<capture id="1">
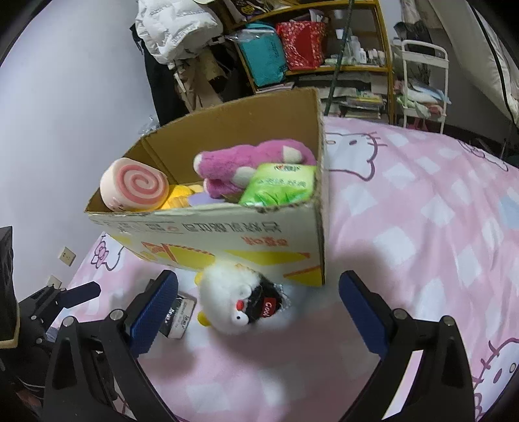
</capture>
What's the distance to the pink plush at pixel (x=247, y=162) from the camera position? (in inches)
Roughly 6.9 inches.

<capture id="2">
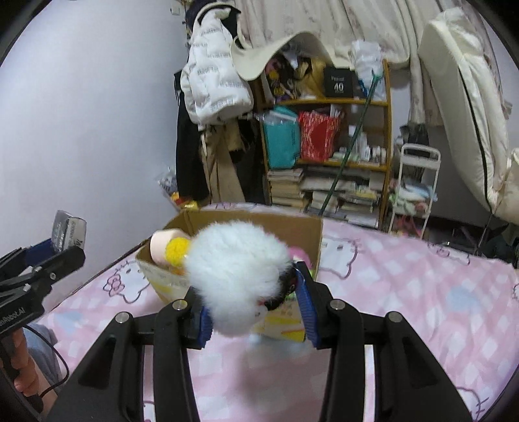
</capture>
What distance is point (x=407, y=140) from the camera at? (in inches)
Roughly 24.7 inches.

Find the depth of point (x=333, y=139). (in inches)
Roughly 36.4 inches.

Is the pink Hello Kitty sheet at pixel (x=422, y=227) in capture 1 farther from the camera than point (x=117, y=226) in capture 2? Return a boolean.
False

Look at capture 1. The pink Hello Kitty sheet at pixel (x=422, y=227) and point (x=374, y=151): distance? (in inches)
Roughly 5.2 inches.

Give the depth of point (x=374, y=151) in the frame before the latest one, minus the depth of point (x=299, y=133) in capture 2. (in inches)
-28.5 inches.

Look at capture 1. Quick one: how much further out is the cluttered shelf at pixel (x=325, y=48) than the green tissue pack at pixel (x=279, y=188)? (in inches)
Roughly 20.1 inches.

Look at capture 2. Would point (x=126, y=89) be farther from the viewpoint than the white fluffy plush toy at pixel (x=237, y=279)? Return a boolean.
True

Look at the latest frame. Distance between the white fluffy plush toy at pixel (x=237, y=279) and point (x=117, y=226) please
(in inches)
Roughly 49.4 inches.

